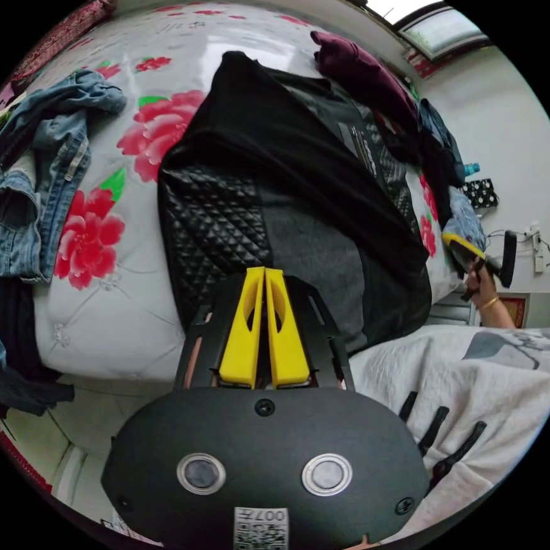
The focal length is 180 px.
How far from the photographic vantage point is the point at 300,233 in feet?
0.717

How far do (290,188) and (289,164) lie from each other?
34 mm

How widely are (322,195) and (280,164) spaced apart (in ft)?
0.233

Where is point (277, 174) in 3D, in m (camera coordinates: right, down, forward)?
(0.004, -0.126, 0.202)

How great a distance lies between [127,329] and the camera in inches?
5.90

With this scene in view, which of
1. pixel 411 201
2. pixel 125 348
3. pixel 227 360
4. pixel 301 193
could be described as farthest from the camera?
pixel 411 201

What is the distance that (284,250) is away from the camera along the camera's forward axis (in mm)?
209

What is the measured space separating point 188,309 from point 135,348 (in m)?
0.087

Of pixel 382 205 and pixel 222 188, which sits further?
pixel 382 205

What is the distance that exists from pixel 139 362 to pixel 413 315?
0.494 m

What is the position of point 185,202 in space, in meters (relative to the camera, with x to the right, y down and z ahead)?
(-0.092, -0.075, 0.160)

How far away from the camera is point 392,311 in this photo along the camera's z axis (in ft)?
0.954

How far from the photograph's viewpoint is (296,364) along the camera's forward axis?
0.216 ft

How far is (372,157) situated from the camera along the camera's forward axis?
0.955ft

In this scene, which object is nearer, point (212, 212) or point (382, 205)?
point (212, 212)

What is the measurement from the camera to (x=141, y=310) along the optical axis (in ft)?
0.517

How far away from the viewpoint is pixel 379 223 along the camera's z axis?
0.270m

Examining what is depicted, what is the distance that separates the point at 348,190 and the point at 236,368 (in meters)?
0.277

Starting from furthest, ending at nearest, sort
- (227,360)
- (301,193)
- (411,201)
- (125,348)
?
(411,201)
(301,193)
(125,348)
(227,360)

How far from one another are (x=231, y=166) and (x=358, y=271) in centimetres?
22.2

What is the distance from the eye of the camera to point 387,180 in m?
0.302

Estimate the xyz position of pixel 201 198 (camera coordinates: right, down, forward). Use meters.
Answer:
(-0.078, -0.082, 0.170)

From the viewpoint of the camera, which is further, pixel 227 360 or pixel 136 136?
pixel 136 136
